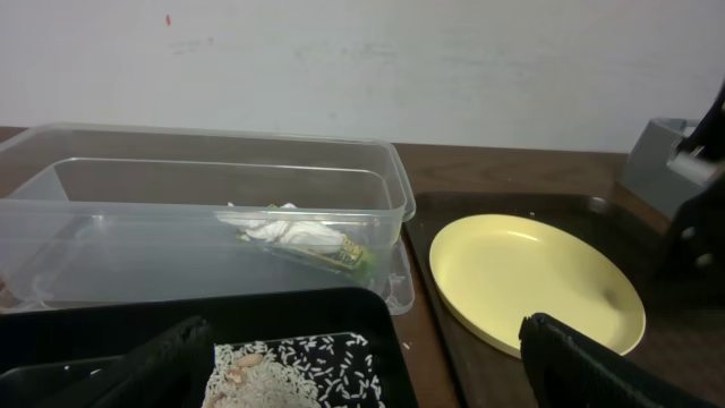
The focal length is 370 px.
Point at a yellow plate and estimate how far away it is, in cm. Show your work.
Pixel: (517, 270)
Opposite edges: (438, 287), (629, 282)
Span in the image = √((629 − 438)² + (287 − 282)²) = 191 px
Physical span ≈ 17.4 cm
Distance = focal length × physical span / span in the image = 370 × 17.4 / 191 = 33.7 cm
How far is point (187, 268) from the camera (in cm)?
27.0
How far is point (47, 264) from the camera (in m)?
0.260
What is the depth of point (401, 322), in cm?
29.8
